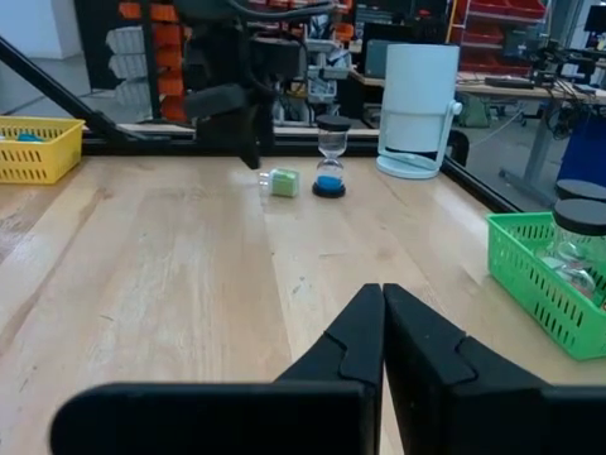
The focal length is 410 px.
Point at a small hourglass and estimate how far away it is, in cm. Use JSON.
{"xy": [333, 124], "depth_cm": 50.5}
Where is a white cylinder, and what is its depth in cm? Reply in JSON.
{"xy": [421, 63], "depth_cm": 56.3}
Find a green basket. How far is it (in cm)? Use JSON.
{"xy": [595, 334], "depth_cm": 29.0}
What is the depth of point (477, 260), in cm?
42.9
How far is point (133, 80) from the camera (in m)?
2.394
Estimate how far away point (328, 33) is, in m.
2.045
